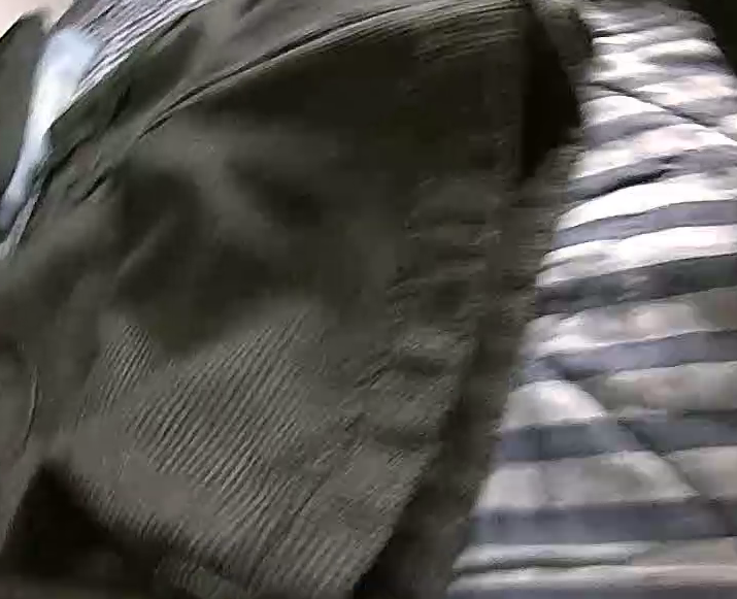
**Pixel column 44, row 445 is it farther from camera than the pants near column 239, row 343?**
Yes

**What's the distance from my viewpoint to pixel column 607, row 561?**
Around 13.9 cm

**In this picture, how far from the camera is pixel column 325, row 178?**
Around 22.4 cm

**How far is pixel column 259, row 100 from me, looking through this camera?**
Around 25.5 cm

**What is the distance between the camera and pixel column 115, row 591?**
Around 20.8 cm

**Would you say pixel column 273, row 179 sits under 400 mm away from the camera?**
Yes

